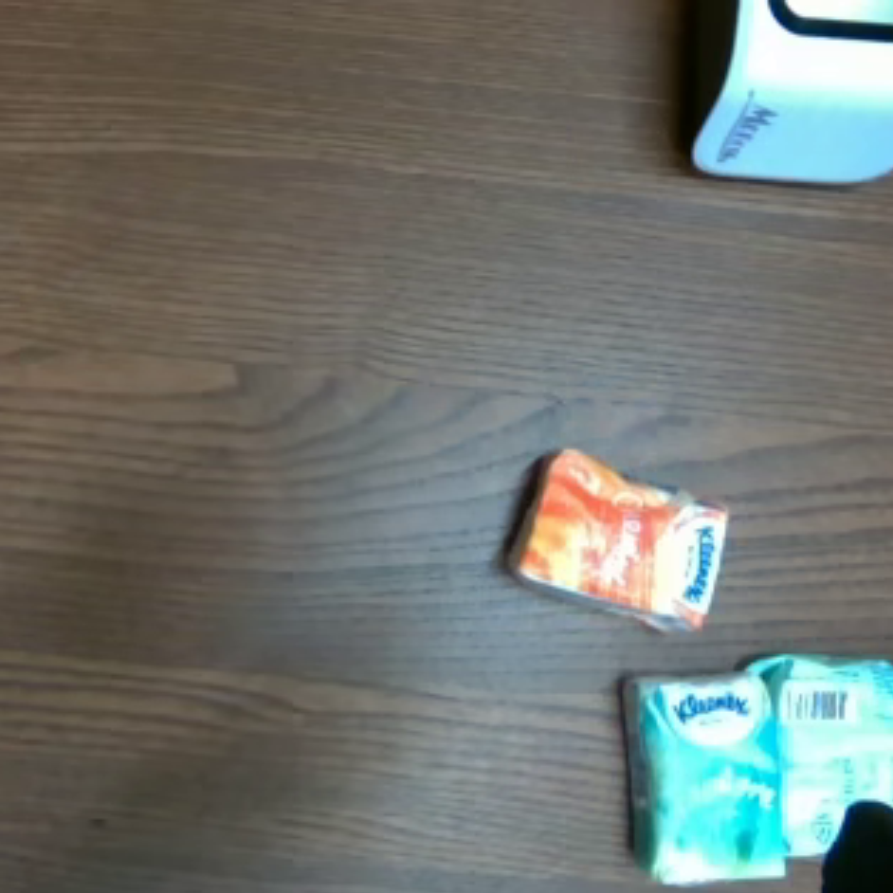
Input: How wide should I open the fingers to get around the teal packet @ [698, 720]?
[A] 11 mm [B] 5 mm [C] 53 mm [D] 25 mm
Output: [C]
Input: At what distance from the camera does the teal packet @ [698, 720] appear?
[A] 593 mm [B] 1016 mm [C] 346 mm [D] 202 mm
Output: [C]
